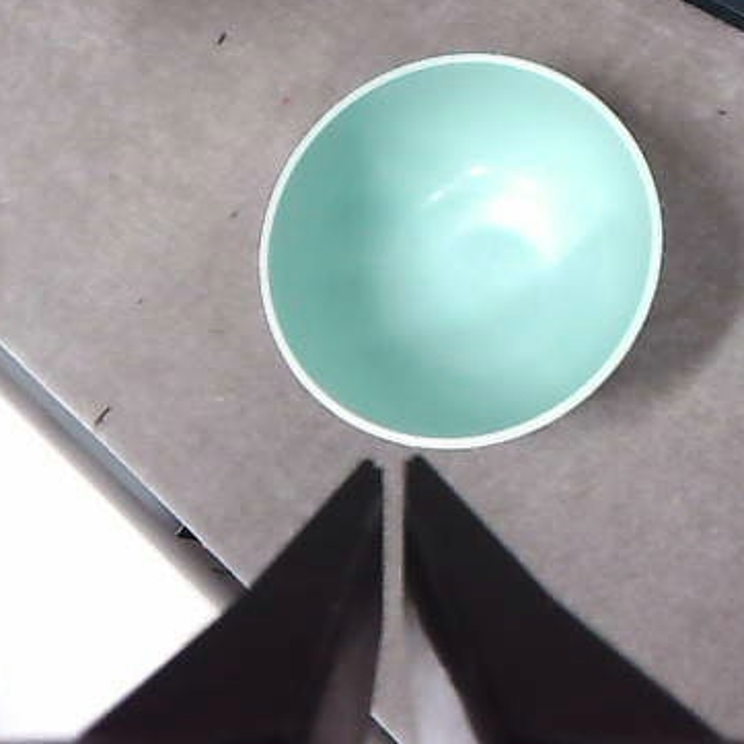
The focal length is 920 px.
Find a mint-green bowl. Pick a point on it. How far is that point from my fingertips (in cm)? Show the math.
Where the fingertips would meet: at (395, 489), depth ≈ 12.3 cm
Mint-green bowl: at (465, 239), depth ≈ 33.2 cm
Forward = object depth - fingertip depth = 33.2 - 12.3 = 20.9 cm
Right of the fingertips ≈ 2.7 cm
Down from the fingertips ≈ -3.9 cm
Straight-line distance = √(forward² + right² + down²) = √(20.9² + 2.7² + (-3.9)²) = 21.4 cm
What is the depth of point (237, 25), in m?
0.39
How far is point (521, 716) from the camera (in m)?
0.07
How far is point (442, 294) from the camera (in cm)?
33.1
